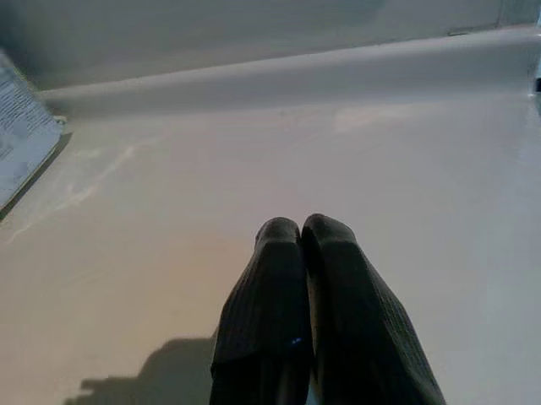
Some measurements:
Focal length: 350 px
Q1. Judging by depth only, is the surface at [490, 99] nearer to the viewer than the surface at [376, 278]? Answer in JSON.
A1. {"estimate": false}

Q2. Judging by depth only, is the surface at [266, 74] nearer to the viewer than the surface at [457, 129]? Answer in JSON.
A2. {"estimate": false}

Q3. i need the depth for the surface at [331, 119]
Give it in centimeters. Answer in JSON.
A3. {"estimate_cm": 24}

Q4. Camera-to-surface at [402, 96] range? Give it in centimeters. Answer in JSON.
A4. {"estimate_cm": 22}

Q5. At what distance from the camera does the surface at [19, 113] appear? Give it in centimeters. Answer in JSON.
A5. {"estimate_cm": 25}

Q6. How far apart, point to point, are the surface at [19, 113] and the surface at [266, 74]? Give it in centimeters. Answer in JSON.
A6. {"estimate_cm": 18}

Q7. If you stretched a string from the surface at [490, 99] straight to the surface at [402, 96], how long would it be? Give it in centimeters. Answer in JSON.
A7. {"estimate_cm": 5}

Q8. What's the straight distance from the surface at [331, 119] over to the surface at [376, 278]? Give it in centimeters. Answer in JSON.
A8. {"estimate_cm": 18}

